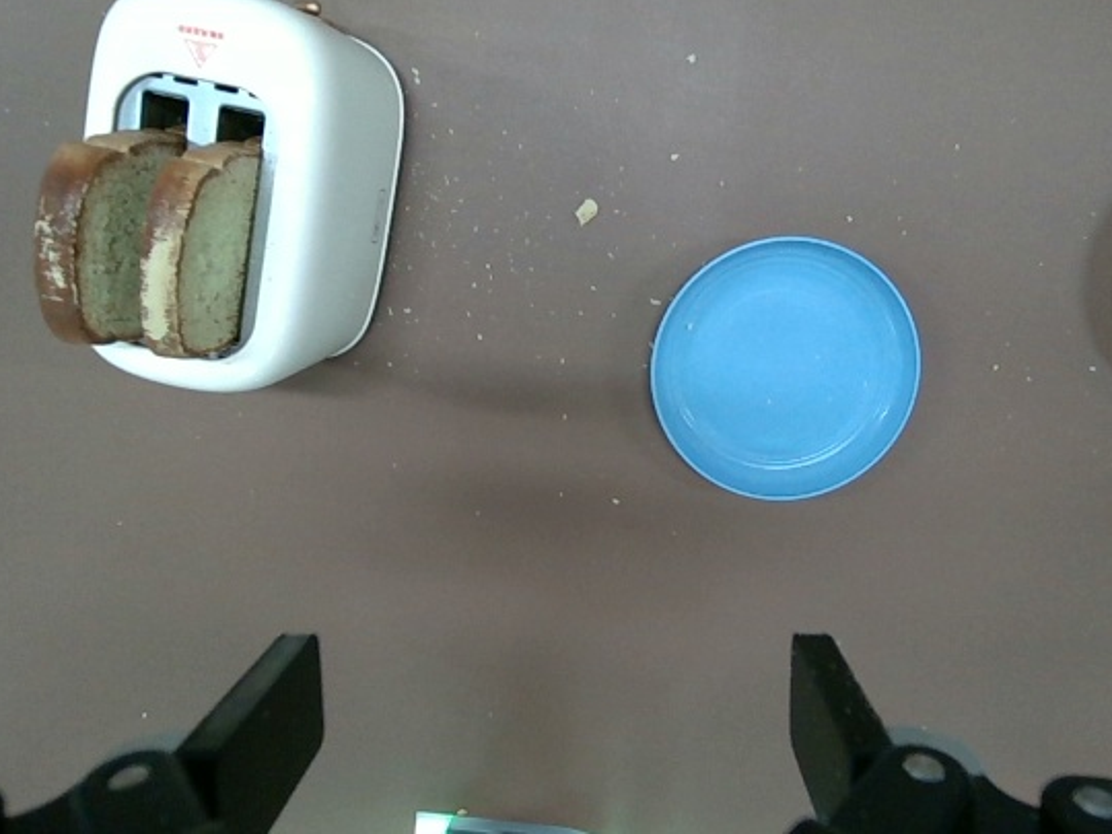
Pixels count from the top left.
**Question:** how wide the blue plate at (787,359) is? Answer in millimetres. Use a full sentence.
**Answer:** The true width of the blue plate at (787,359) is 200 mm.

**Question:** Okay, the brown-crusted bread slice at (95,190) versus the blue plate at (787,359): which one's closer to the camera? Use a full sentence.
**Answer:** From the camera's viewpoint, the closer of the brown-crusted bread slice at (95,190) and the blue plate at (787,359) is the brown-crusted bread slice.

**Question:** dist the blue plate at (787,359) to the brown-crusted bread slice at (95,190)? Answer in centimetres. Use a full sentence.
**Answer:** distance from the blue plate at (787,359) to the brown-crusted bread slice at (95,190) is roughly 45.1 cm

